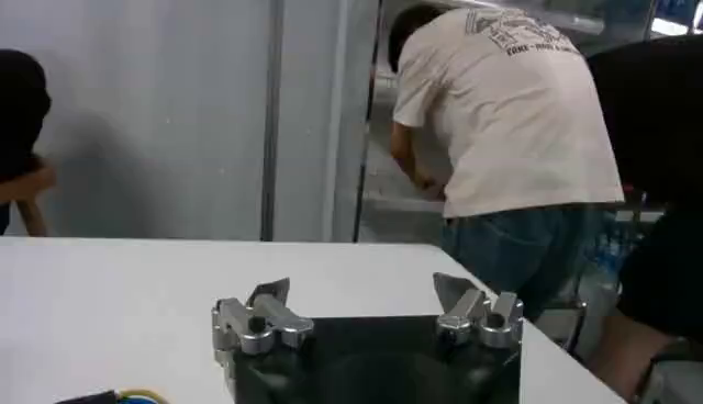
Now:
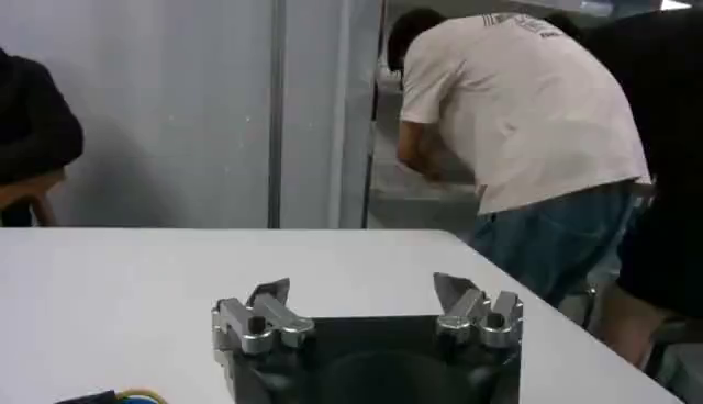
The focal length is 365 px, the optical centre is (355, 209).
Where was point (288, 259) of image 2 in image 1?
[279, 273]
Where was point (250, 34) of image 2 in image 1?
[247, 41]
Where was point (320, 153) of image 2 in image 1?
[314, 160]
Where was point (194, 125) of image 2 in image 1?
[189, 130]
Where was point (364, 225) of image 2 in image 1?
[355, 237]
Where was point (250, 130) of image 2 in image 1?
[245, 136]
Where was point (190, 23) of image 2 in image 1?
[187, 28]
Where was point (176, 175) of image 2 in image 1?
[169, 179]
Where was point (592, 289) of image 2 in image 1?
[583, 302]
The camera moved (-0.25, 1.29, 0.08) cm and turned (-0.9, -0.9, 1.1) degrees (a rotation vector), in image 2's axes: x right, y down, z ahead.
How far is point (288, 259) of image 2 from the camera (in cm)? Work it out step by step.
Same point in image 1: (279, 273)
Lens distortion: small
Without the rotation = (279, 273) rotated by (0.9, 0.9, -1.1) degrees = (286, 268)
Shift in y = 268 - 259 = 9 px, too small to triangulate
Depth by eye ≈ 50.5 cm
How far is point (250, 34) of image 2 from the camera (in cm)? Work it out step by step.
Same point in image 1: (247, 41)
Lens distortion: small
Without the rotation = (247, 41) rotated by (0.9, 0.9, -1.1) degrees = (249, 37)
Shift in y = 37 - 34 = 3 px, too small to triangulate
Depth by eye ≈ 164.2 cm
